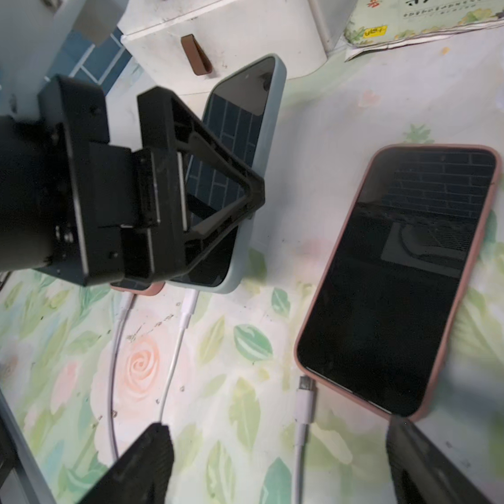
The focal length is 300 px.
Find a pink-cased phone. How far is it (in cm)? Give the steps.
Location: (399, 280)
Edge pixels: (353, 399), (443, 145)
Size in pixels = √((443 − 353)² + (399 − 145)²) = 269 px
True size ≈ 15.0 cm
Distance = focal length × true size / size in pixels = 300 × 15.0 / 269 = 16.7 cm
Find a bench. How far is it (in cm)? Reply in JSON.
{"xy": [349, 113], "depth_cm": 24.8}
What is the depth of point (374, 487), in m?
0.142
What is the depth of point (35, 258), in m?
0.110
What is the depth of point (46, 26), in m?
0.096
